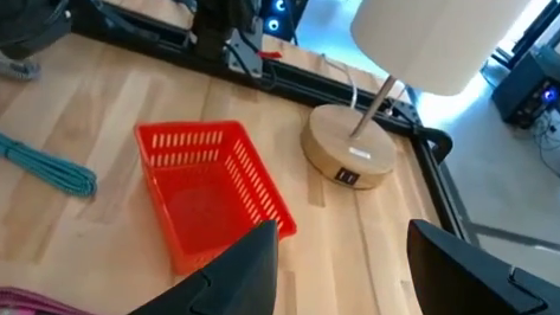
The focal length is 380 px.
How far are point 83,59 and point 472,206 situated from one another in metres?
2.117

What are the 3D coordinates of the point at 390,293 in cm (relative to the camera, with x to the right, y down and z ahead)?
(12.2, 15.0, 41.1)

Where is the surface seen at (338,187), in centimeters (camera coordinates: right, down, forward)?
(7.7, 4.0, 50.2)

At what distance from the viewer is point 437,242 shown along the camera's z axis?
0.090m

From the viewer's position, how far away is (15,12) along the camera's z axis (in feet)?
1.085

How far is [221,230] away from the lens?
39.3 cm

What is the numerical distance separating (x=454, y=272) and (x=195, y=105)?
0.467 metres

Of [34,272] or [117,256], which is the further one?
[117,256]

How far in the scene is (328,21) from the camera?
3.078 meters

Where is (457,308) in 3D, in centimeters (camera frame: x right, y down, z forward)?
(3.8, 3.3, 7.9)

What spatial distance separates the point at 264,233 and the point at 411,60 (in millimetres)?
338

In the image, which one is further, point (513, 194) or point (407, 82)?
point (513, 194)

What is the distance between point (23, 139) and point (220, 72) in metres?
0.260

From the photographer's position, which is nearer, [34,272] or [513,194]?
[34,272]

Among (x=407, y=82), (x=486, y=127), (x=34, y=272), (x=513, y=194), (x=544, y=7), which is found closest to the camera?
(x=34, y=272)

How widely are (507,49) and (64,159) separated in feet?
13.445

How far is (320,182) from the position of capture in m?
0.496

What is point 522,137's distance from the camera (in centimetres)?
297.8

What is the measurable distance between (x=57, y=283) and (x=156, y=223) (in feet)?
0.308

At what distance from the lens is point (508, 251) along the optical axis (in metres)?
1.925

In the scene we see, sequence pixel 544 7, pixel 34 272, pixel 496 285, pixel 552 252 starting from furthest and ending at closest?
pixel 544 7, pixel 552 252, pixel 34 272, pixel 496 285

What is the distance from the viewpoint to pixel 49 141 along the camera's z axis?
15.70 inches

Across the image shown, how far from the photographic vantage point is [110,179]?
39.3 cm
